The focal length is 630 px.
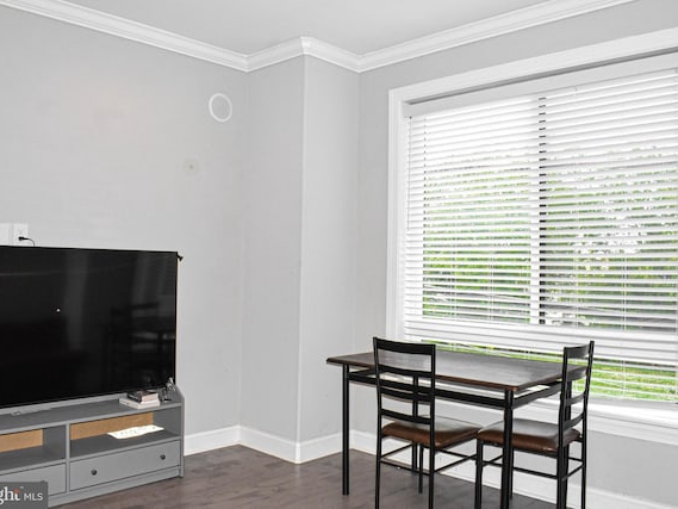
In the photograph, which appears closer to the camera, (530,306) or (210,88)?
(530,306)

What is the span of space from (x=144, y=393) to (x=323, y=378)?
1264 millimetres

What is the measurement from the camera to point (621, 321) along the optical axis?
11.4ft

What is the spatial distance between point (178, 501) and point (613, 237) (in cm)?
287

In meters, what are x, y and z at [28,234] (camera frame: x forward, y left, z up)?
(3.73, 1.83, 0.12)

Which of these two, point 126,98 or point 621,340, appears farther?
point 126,98

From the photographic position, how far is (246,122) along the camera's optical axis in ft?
16.1

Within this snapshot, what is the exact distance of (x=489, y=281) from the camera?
4098 millimetres

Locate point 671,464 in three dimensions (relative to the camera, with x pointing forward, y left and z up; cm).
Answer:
(326, -173, -109)

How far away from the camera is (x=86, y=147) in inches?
157

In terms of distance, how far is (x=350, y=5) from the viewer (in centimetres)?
384

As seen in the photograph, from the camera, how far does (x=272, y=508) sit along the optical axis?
11.5 ft

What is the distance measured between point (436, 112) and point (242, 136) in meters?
1.51

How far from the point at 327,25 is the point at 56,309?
2450 millimetres

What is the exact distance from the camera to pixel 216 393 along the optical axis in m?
4.66

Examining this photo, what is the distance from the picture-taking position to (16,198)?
12.1 feet

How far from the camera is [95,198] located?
159 inches

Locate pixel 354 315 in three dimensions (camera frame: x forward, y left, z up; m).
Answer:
(4.80, -0.12, -0.46)

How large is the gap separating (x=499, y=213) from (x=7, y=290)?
292 centimetres

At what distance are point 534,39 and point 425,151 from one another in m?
1.03

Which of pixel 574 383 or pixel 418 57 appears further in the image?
pixel 418 57
